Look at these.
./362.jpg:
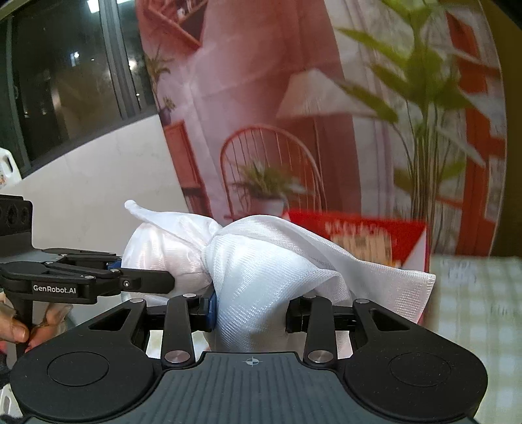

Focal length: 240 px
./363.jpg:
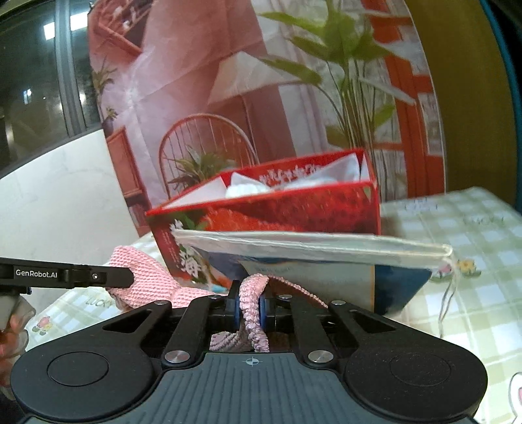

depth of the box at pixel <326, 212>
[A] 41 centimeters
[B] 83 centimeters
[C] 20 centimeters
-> C
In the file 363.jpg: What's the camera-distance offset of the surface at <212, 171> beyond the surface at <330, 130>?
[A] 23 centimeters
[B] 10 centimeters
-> A
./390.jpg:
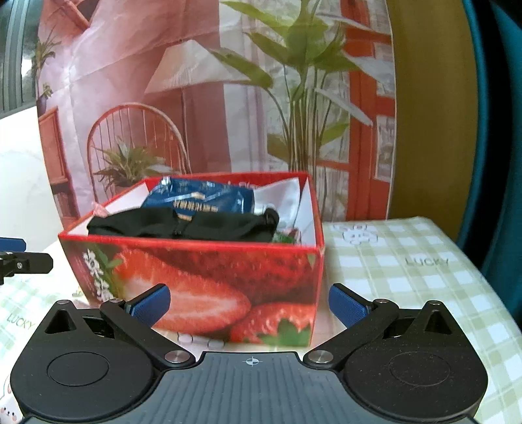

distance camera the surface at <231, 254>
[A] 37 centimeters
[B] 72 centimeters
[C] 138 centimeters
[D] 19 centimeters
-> D
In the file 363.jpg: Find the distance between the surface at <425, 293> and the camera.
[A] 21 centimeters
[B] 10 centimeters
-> A
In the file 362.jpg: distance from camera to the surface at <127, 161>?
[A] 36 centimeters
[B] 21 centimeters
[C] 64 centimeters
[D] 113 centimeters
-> D
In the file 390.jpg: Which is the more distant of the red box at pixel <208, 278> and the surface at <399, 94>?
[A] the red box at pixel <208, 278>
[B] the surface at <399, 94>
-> B
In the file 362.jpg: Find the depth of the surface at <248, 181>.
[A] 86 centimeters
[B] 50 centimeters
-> A
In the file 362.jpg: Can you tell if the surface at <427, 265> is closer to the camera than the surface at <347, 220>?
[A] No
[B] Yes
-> B
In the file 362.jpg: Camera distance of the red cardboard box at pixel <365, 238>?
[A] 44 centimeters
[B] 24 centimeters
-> A
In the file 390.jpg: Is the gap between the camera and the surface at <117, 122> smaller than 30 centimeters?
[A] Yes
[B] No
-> B
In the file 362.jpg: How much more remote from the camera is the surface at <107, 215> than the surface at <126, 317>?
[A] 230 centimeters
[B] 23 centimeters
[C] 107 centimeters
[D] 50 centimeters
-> C
